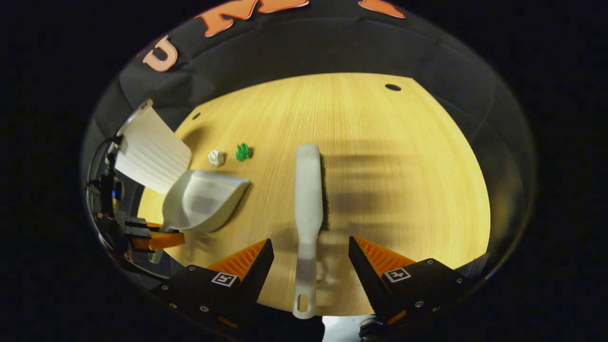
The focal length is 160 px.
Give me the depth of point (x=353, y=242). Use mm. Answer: 131mm
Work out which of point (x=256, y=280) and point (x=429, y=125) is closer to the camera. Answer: Point (x=256, y=280)
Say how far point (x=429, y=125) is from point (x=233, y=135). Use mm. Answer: 449mm
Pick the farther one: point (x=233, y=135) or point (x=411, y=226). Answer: Point (x=233, y=135)
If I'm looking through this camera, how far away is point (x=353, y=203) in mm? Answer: 196mm
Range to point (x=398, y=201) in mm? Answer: 183mm
